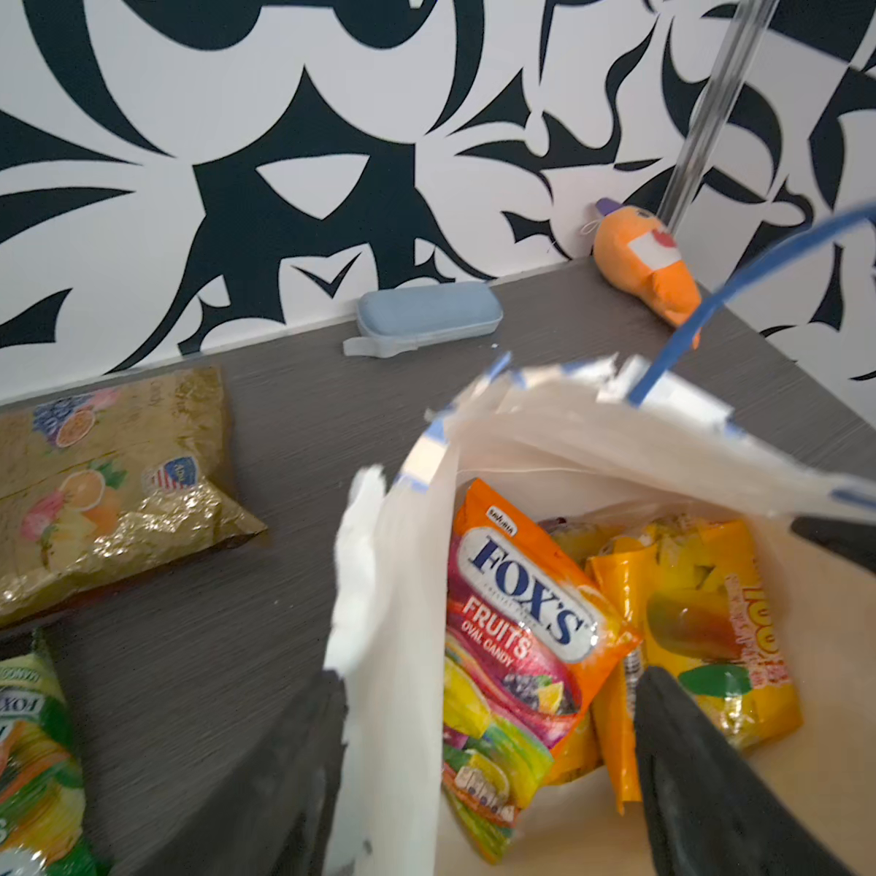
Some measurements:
If a wiper moved rightward across the whole photo, which would it pass later, the orange-yellow packet @ (679, 576) or the gold packet @ (26, 506)?
(A) the orange-yellow packet
(B) the gold packet
A

Which would be the incorrect pick if the instruction was 'take the one on the right in this view', the gold packet @ (26, 506) or the orange-yellow packet @ (679, 576)?
(A) the orange-yellow packet
(B) the gold packet
B

